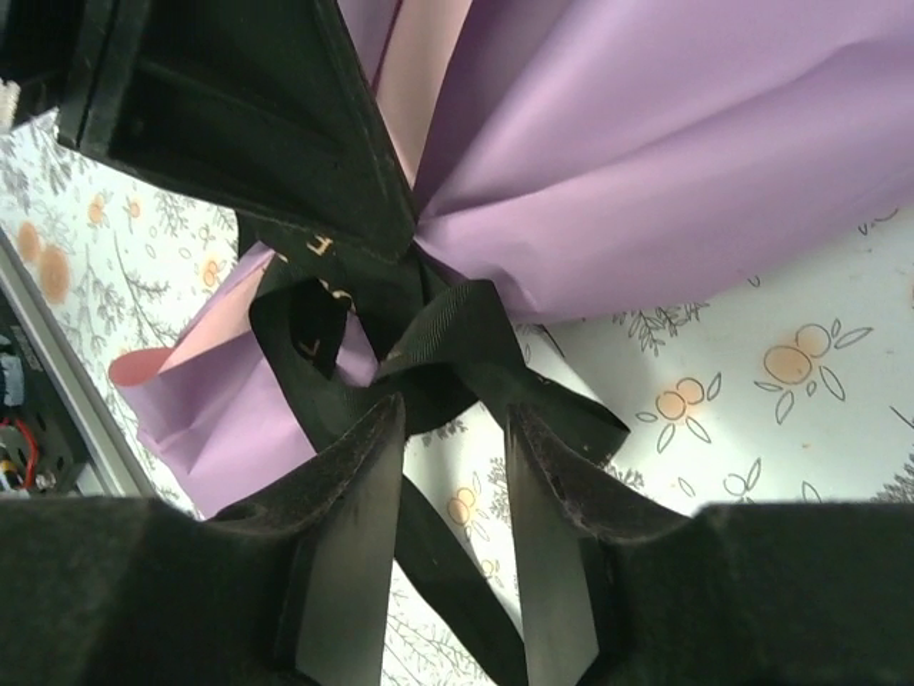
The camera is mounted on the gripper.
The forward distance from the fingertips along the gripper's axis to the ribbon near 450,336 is 1.0 inches.
